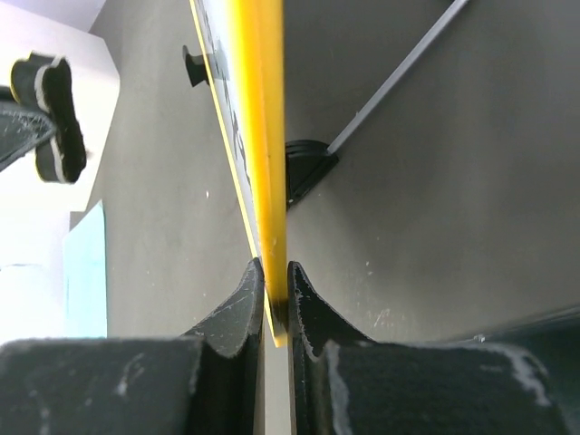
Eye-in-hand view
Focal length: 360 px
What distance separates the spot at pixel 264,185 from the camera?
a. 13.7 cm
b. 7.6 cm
b
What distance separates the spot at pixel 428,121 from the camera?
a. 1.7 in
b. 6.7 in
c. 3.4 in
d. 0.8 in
b
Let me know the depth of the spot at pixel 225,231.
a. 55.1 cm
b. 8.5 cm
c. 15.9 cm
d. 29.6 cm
d
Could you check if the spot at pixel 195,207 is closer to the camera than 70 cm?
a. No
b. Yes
b
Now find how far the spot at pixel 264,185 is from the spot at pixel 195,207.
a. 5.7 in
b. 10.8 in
b
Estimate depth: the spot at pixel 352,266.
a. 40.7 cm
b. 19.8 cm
b
